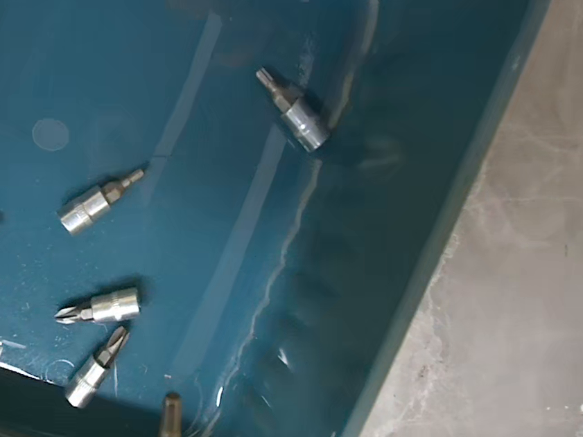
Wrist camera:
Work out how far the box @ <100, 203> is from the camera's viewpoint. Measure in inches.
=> 6.3 in
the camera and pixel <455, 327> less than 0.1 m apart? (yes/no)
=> no
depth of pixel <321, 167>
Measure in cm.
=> 19.3 cm
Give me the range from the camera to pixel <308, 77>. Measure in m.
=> 0.188 m
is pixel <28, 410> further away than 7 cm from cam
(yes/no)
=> yes
